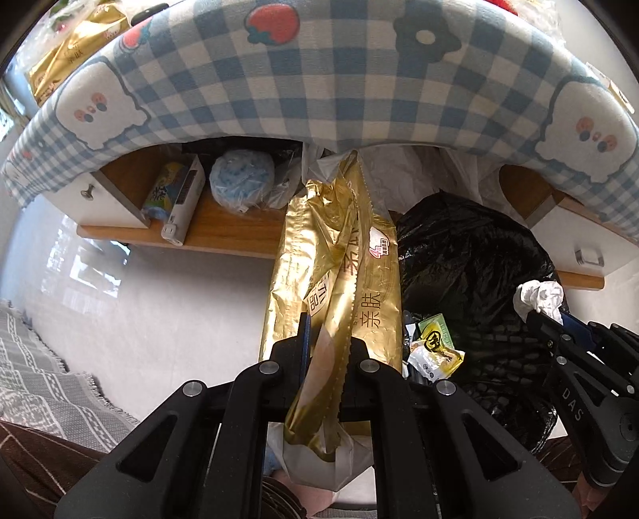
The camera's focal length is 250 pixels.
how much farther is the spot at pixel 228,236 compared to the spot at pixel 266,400 In this image, the spot at pixel 228,236 is behind the spot at pixel 266,400 by roughly 280 millimetres.
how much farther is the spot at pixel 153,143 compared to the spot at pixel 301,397 In this image, the spot at pixel 153,143 is behind the spot at pixel 301,397 by roughly 70 millimetres.
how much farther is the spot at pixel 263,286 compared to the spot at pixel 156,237 In this image, the spot at pixel 263,286 is behind the spot at pixel 156,237 by roughly 128 millimetres.
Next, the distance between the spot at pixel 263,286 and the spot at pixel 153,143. The segment joining the spot at pixel 263,286 and the spot at pixel 153,143 has a length of 372 millimetres.
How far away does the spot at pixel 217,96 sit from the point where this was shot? Looking through the camera, the spot at pixel 217,96 is about 100 millimetres away.
